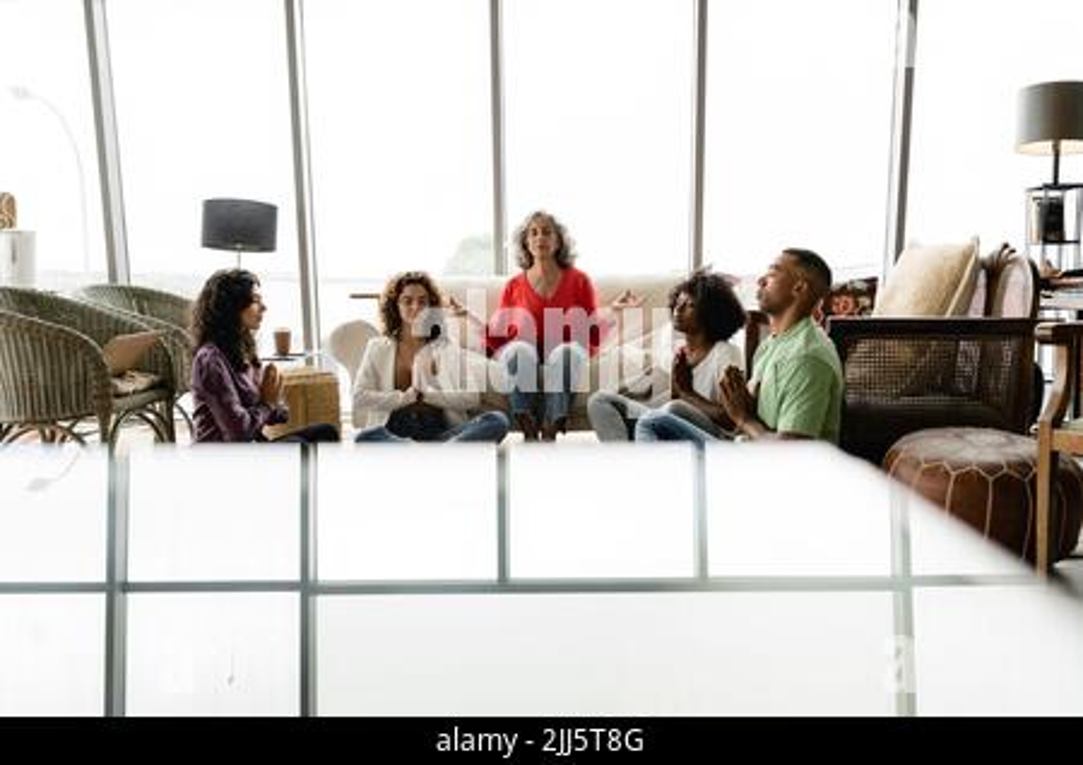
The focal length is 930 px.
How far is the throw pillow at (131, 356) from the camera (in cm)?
341.2
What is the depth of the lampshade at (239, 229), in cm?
425.0
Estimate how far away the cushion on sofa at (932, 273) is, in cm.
282.8
